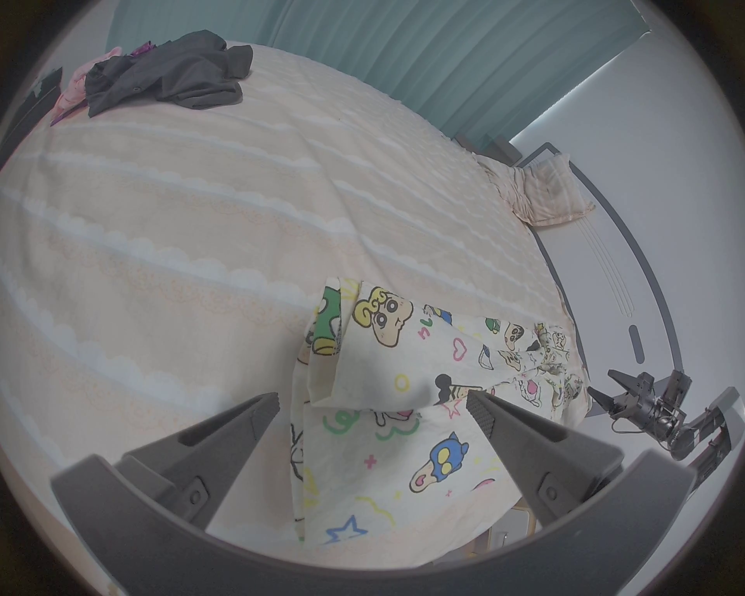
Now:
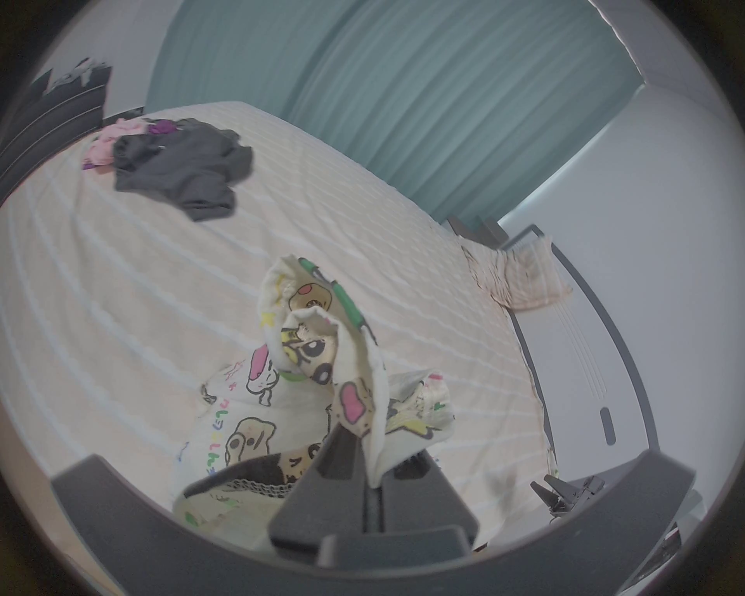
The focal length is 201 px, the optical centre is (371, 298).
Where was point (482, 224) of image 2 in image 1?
[492, 143]
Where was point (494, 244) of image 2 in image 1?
[508, 161]
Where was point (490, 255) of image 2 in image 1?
[508, 171]
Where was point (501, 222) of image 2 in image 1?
[512, 141]
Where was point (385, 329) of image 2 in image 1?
[447, 217]
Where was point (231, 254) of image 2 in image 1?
[250, 130]
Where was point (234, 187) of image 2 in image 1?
[234, 84]
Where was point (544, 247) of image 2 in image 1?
[563, 164]
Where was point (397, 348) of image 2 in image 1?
[463, 238]
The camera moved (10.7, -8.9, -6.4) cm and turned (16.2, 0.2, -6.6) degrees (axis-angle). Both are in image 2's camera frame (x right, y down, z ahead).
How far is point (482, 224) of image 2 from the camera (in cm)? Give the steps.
Same point in image 1: (492, 143)
Lens distortion: too large to triangulate
Depth ≈ 147.2 cm
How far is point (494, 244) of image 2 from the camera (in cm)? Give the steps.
Same point in image 1: (508, 161)
Lens distortion: too large to triangulate
Depth ≈ 132.1 cm
